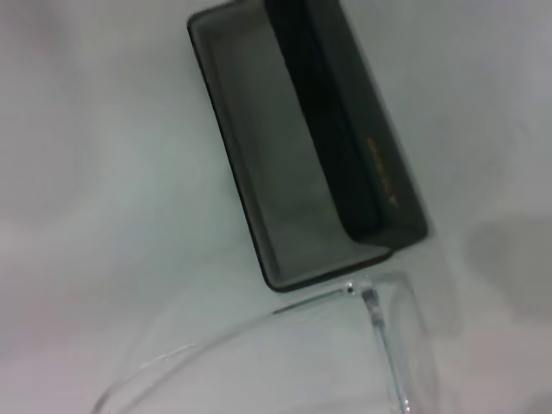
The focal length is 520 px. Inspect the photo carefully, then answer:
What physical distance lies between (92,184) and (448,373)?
20.6 cm

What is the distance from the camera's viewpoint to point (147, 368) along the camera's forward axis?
0.26m

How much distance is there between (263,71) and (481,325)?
173 mm

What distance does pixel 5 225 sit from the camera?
0.28 meters

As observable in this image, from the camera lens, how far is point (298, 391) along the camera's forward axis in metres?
0.25

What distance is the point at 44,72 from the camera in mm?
303

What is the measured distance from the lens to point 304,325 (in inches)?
10.21

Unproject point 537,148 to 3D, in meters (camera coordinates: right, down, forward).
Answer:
(0.131, -0.030, 0.269)

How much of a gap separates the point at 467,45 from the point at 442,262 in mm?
117

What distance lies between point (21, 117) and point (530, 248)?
0.921 ft

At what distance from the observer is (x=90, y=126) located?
0.29 m

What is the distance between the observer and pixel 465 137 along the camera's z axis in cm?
27.1

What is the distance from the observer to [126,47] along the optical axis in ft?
0.99

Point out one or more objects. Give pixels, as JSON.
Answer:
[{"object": "glasses", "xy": [369, 299]}]

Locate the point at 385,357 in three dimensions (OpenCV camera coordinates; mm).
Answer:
(50, 72, 253)
